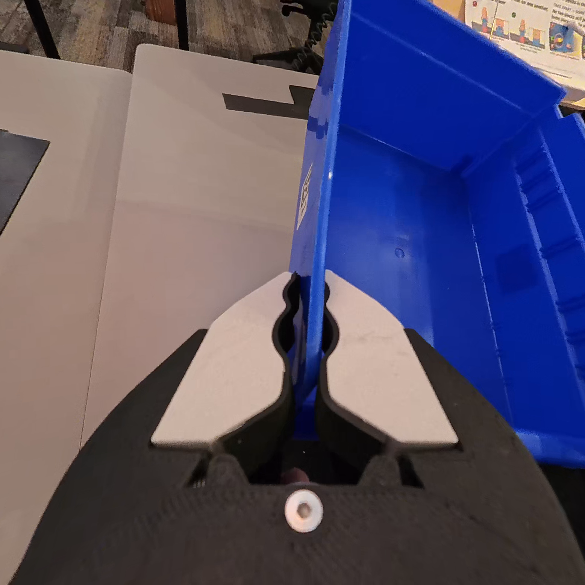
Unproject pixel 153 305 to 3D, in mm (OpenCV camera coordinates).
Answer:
(-135, 14, 306)

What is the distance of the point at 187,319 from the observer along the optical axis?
304mm

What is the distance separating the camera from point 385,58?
241 millimetres

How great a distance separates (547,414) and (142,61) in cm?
72.8

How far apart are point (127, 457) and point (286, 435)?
0.036m

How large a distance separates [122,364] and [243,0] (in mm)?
3734

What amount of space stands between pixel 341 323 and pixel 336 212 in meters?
0.159

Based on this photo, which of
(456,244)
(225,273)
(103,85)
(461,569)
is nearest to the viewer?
(461,569)

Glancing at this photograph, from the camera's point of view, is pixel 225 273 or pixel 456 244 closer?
pixel 456 244

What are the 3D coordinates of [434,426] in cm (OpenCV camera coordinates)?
(3.1, 2.9, 6.4)

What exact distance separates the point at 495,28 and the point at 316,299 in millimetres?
517

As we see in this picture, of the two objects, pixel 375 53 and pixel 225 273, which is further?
pixel 225 273

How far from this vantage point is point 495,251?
258mm

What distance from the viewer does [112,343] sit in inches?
10.96

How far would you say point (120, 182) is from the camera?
0.384 m

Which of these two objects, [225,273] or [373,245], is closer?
[373,245]

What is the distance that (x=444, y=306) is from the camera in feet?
0.770

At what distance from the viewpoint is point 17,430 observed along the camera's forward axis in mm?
267

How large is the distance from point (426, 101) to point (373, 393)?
0.285m

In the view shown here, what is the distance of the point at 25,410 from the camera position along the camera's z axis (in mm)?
275

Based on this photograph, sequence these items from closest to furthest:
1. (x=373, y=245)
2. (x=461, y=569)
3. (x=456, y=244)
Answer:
(x=461, y=569)
(x=373, y=245)
(x=456, y=244)

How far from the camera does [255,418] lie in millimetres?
67

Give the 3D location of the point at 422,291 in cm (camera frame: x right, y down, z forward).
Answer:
(10.4, 0.0, 23.4)
